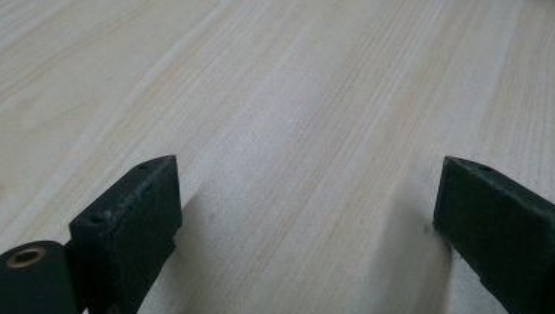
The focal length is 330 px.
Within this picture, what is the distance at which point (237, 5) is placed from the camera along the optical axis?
0.152 meters

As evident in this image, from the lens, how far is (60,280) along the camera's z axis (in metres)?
0.053

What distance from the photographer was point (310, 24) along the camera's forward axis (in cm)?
14.6

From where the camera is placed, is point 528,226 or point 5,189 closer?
point 528,226

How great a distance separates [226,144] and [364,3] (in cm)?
9.8

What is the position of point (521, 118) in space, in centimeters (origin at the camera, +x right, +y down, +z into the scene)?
(9.3, -1.5, 12.2)

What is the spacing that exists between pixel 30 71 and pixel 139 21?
0.049 m

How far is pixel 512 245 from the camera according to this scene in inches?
2.60

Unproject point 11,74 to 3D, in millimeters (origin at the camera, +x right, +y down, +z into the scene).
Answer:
(-108, -34, 131)

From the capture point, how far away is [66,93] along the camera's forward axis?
0.127 metres

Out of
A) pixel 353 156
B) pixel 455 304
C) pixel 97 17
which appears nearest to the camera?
pixel 455 304

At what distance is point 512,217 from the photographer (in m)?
0.066

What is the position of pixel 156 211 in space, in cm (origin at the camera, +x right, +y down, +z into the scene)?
(-2.8, 1.3, 7.5)

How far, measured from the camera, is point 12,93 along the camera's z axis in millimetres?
127

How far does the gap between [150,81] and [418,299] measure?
0.399 ft

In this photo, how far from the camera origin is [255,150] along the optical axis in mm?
115

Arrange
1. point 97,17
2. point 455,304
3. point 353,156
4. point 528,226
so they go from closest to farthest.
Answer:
1. point 528,226
2. point 455,304
3. point 353,156
4. point 97,17

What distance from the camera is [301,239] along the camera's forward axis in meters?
0.101

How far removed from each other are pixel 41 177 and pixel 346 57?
12.3 centimetres

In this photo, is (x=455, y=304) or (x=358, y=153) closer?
(x=455, y=304)

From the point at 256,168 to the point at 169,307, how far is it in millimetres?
49

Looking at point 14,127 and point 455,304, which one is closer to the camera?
point 455,304
